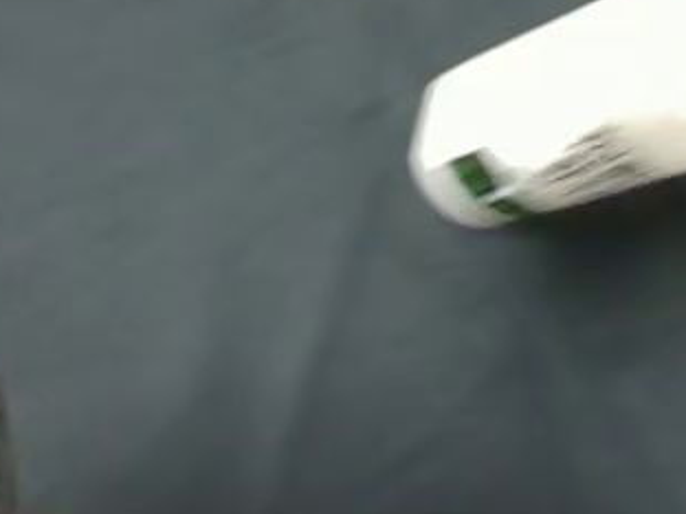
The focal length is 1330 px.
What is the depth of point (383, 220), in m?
0.44
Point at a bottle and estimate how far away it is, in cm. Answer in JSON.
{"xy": [583, 110], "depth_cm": 34.2}
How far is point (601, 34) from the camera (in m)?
0.34
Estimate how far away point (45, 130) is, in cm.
37.8
